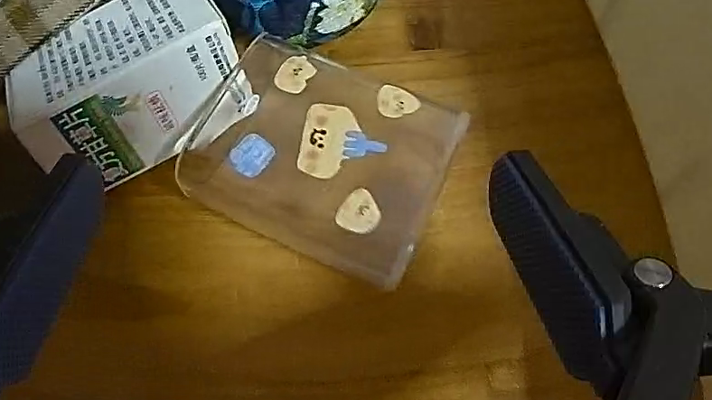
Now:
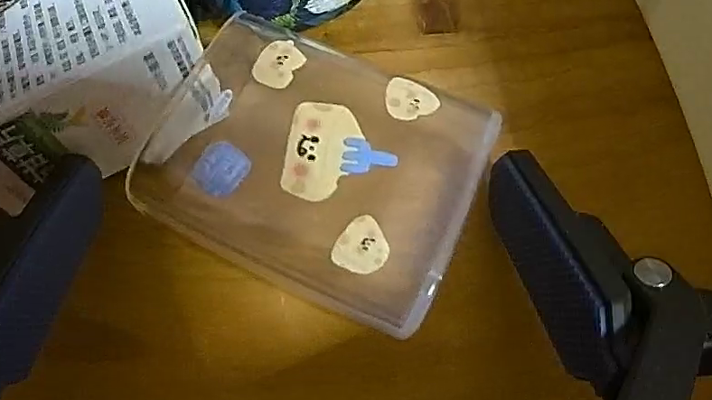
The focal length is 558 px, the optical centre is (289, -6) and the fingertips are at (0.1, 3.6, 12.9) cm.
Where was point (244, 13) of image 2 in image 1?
[266, 34]
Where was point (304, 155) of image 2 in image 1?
[315, 144]
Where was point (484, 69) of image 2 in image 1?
[462, 80]
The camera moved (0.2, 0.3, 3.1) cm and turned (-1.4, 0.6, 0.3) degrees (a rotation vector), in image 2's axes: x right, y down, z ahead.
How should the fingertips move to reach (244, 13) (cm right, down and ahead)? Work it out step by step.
Match in image 1: (266, 34)
Lens distortion: small
Corrected for the turn = (266, 34) rotated by (1.4, -0.6, -0.3) degrees = (260, 20)
Shift in x = 260 − 244 = 16 px
Pixels from centre = 260 − 289 = -29 px
Depth = (focal length × move right − pixels from centre × move ahead) ÷ shift = (558 × 0.2 − (-29) × 3.1) ÷ 16 = (111.6 − (-89.9)) ÷ 16 = 201.5 ÷ 16 = 12.6 cm
Right of the camera = (x − centre x) × depth ÷ focal length = (244 − 289) × 12.6 ÷ 558 = -1.0 cm
Down from the camera = (y − centre y) × depth ÷ focal length = (13 − (-6)) × 12.6 ÷ 558 = 0.4 cm
Offset = (right, down, depth) − fingertips = (-1.0, 0.4, 12.6) − (0.1, 3.6, 12.9) = (-1.1, -3.2, -0.3) cm
Between the fingers? no
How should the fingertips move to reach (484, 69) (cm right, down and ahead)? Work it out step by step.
Match in image 1: (462, 80)
Lens distortion: small
Corrected for the turn = (462, 80) rotated by (1.4, -0.6, -0.3) degrees = (455, 65)
Shift in x = 455 − 484 = -29 px
Pixels from centre = 455 − 289 = 166 px
Depth = (focal length × move right − pixels from centre × move ahead) ÷ shift = (558 × 0.2 − 166 × 3.1) ÷ (-29) = (111.6 − 514.6) ÷ (-29) = -403 ÷ (-29) = 13.9 cm
Right of the camera ≈ 5.1 cm
Down from the camera ≈ 2.0 cm
Offset = (right, down, depth) − fingertips = (5.1, 2.0, 13.9) − (0.1, 3.6, 12.9) = (5.0, -1.6, 1.0) cm
Between the fingers? maybe
